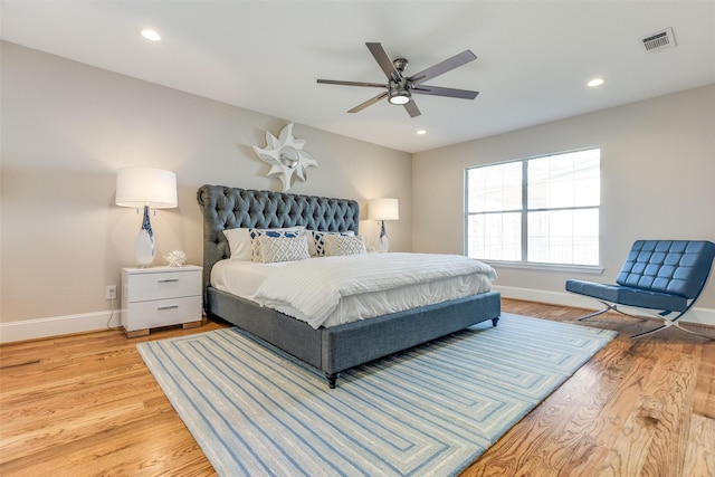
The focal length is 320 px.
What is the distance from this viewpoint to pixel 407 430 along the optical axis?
5.11 ft

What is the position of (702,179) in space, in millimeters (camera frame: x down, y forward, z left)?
(-633, 3441, -3682)

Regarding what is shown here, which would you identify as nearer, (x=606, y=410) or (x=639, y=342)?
(x=606, y=410)

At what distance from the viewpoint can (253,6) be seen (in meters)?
2.24

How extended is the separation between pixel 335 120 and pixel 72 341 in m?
3.69

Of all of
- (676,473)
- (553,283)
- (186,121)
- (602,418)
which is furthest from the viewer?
(553,283)

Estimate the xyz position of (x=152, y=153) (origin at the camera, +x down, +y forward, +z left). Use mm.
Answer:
(-887, 3363, 2141)

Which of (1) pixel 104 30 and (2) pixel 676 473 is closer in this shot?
(2) pixel 676 473

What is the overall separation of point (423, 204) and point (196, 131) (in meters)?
3.97

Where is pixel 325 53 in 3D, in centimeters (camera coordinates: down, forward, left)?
(-160, 279, 28)

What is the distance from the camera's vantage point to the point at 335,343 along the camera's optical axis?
6.31 feet

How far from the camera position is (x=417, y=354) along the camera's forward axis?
2.54 meters

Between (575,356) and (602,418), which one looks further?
(575,356)

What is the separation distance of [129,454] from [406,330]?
5.45ft

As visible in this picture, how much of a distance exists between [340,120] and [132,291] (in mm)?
3136

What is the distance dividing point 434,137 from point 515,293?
9.00ft

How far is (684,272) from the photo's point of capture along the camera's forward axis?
121 inches

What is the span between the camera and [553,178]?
4617 millimetres

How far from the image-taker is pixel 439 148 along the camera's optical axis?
19.1 feet

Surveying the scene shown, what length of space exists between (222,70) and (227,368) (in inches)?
106

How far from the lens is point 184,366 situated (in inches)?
89.2

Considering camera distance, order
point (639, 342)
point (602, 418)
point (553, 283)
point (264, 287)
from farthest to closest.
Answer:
1. point (553, 283)
2. point (639, 342)
3. point (264, 287)
4. point (602, 418)

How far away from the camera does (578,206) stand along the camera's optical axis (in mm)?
4367
